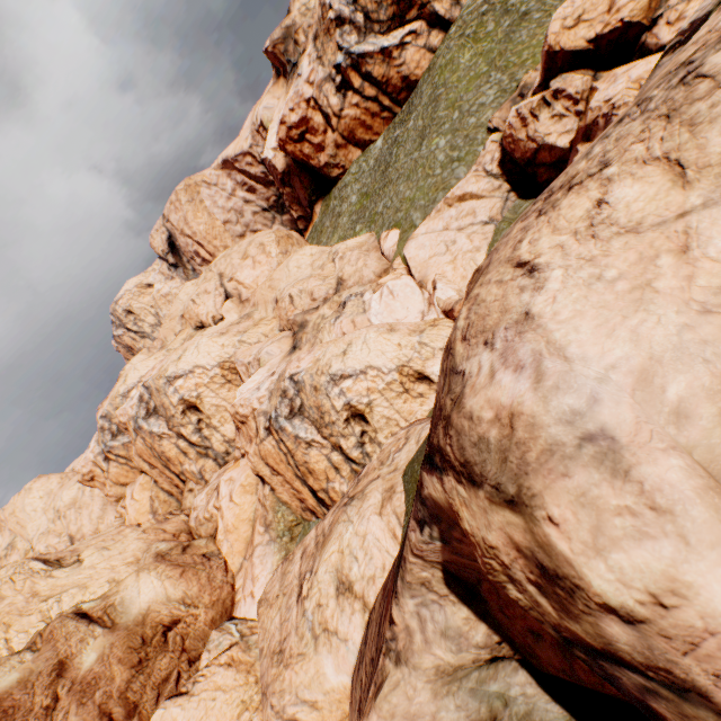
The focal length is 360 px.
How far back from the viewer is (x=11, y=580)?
989 inches

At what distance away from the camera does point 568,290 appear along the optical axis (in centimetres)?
166

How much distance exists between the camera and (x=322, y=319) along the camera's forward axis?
3219 centimetres

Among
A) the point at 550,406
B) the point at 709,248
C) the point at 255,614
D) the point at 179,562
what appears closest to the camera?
the point at 550,406

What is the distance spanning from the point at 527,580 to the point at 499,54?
42.8m

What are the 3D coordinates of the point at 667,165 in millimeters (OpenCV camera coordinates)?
(1527, -972, 1793)

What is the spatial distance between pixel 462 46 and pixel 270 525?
47482mm

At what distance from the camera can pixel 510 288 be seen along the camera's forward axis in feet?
7.22

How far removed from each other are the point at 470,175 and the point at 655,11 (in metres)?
11.5

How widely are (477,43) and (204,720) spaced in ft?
180

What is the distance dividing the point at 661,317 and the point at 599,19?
27.4 metres

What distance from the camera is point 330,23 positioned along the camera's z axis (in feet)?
139

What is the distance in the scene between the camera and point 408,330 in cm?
2348

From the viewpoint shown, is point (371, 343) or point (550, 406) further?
point (371, 343)

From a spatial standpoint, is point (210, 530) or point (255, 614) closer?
point (255, 614)

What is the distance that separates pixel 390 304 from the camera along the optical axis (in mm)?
25391

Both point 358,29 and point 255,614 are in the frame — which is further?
point 358,29

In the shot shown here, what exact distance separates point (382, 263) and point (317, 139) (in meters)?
30.4

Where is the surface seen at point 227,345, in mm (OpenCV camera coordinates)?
(-15183, -1730, 41000)

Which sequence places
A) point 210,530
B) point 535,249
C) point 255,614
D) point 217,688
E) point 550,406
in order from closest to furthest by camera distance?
1. point 550,406
2. point 535,249
3. point 217,688
4. point 255,614
5. point 210,530

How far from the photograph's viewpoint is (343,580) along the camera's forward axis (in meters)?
5.36

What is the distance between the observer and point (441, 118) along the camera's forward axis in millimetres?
34625

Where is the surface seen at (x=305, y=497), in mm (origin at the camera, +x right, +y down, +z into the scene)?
(-3780, 9468, 24938)
